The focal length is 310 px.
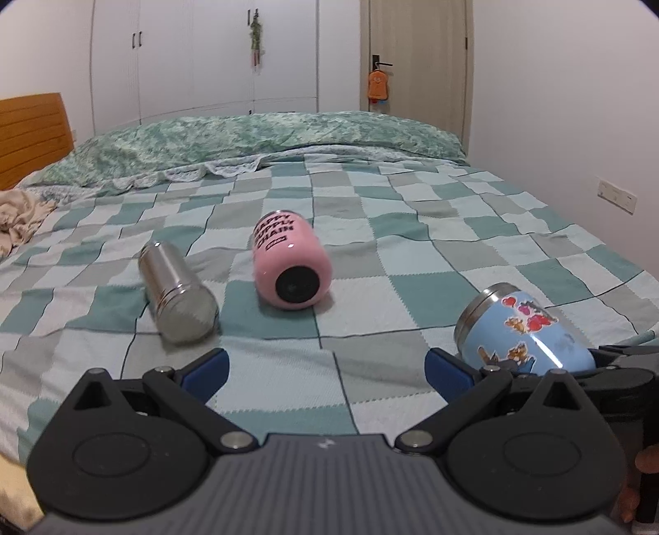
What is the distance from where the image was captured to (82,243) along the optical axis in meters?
0.50

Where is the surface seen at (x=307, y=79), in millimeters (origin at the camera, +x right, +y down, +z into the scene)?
(-162, -1359, 1845)

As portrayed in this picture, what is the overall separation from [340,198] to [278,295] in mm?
386

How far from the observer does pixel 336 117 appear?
1.01 meters

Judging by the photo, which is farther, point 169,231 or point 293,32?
point 293,32

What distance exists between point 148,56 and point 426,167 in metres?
2.15

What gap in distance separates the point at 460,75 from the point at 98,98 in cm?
287.8

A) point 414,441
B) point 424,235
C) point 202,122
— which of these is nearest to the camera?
point 414,441

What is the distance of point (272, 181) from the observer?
0.78 m

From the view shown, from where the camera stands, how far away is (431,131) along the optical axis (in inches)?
42.95

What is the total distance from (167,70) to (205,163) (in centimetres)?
152.3

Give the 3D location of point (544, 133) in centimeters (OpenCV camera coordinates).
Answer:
(135.0, -88.5, 145.0)

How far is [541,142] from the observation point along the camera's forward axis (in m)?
1.49

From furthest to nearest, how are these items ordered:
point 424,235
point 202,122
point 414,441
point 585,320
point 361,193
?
point 202,122 → point 361,193 → point 424,235 → point 585,320 → point 414,441

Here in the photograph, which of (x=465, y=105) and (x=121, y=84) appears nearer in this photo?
(x=121, y=84)

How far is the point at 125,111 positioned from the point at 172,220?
6.561 ft

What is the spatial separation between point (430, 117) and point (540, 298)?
2.22 m

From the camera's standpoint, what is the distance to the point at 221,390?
0.770 ft

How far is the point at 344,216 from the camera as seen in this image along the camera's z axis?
0.57 metres

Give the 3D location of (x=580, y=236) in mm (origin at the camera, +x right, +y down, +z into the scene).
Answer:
(527, -79, 486)

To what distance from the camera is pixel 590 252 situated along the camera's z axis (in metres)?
0.43

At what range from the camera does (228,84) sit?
177.1cm
